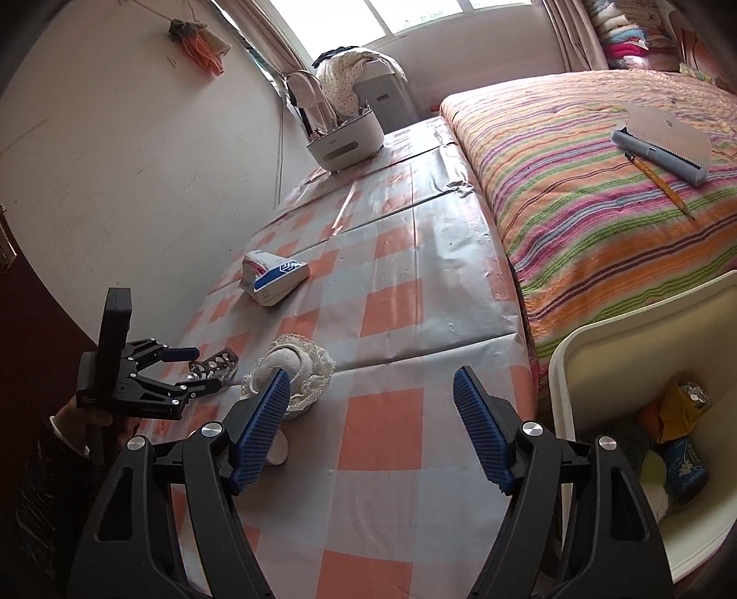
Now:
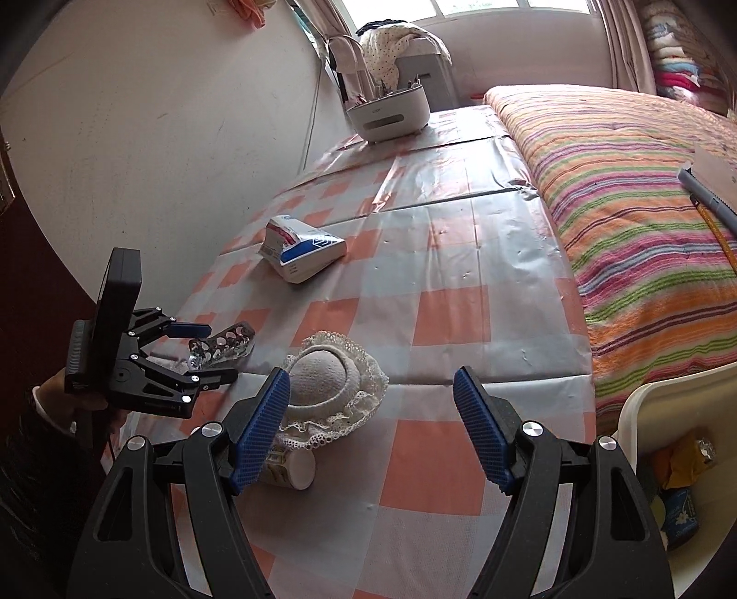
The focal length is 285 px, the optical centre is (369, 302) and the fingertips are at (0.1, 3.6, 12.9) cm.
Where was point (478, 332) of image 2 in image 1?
[413, 317]
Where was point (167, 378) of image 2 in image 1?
[161, 389]
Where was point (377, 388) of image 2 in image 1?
[326, 371]
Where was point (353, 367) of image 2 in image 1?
[307, 357]
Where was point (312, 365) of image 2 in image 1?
[274, 359]
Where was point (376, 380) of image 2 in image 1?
[325, 365]
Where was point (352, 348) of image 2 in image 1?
[307, 344]
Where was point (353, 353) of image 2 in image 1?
[308, 347]
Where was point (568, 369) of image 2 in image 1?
[492, 332]
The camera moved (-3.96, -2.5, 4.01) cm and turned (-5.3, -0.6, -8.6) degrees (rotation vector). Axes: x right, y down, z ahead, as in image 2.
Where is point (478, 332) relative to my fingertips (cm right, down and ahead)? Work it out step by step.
Match in image 1: (413, 317)
Lens distortion: too large to triangulate
Depth ≈ 18.7 cm
Right of the camera ≈ 7.6 cm
Down from the camera ≈ 2.1 cm
Offset = (right, down, depth) - fingertips = (7.6, 2.1, 18.7) - (0.1, 3.6, 12.9) = (7.5, -1.5, 5.8) cm
If I closed now, would that point be between the fingertips? no
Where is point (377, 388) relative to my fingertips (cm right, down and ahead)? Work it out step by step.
Match in image 1: (326, 371)
Lens distortion: small
Corrected for the turn = (326, 371) rotated by (5.3, 0.6, 8.6) degrees = (322, 337)
Shift in x = 322 - 377 = -55 px
Pixels from centre = 322 - 369 = -47 px
Depth = (focal length * move right - pixels from centre * move ahead) / shift = (285 * (-3.96) - (-47) * 4.01) / (-55) = (-1128.6 - (-188.47)) / (-55) = -940.13 / (-55) = 17.1 cm
Right of the camera = (x - centre x) * depth / focal length = (377 - 369) * 17.1 / 285 = 0.5 cm
Down from the camera = (y - centre y) * depth / focal length = (388 - 302) * 17.1 / 285 = 5.2 cm
Offset = (right, down, depth) - fingertips = (0.5, 5.2, 17.1) - (0.1, 3.6, 12.9) = (0.4, 1.6, 4.2) cm
If I closed now, would that point be between the fingertips? no
